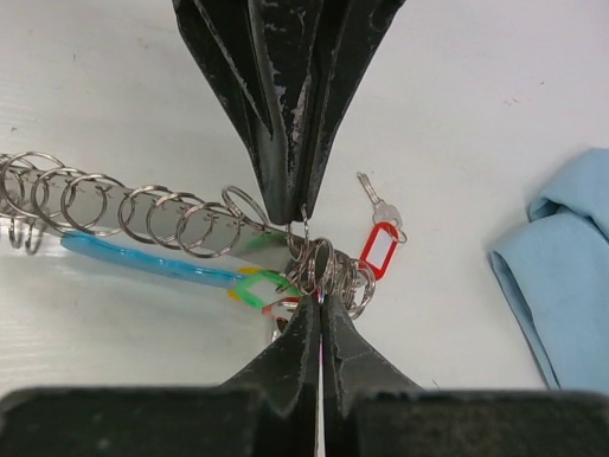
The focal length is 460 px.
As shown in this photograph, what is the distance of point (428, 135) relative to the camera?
1.304 feet

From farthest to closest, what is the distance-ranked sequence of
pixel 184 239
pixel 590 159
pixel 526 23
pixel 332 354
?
1. pixel 526 23
2. pixel 590 159
3. pixel 184 239
4. pixel 332 354

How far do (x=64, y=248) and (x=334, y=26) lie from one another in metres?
0.201

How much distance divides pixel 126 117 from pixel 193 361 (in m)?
0.152

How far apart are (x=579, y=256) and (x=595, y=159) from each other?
0.442 feet

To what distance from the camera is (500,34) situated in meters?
0.489

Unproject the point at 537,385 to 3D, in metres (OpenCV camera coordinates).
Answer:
(0.196, 0.132, 0.371)

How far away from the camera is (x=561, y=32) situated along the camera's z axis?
1.795 feet

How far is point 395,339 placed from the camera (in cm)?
32.4

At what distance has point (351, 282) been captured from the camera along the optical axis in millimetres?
169

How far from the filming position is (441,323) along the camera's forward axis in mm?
346

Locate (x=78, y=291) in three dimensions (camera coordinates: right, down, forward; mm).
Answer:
(-119, 34, 249)

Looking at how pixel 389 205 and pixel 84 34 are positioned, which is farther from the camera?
pixel 389 205

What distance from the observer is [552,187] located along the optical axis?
0.415 m

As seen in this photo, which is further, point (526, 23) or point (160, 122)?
point (526, 23)

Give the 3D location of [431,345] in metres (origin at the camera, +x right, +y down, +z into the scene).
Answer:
(0.095, 0.087, 0.336)

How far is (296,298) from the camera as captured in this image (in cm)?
16.7

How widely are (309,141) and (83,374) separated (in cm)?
18.1

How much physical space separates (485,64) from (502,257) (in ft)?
0.697

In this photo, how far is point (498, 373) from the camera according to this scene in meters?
0.356

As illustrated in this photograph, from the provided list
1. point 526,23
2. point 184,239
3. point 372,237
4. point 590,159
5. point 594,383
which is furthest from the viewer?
point 526,23

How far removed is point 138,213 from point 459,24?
417 millimetres

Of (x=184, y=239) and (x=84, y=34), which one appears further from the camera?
(x=84, y=34)
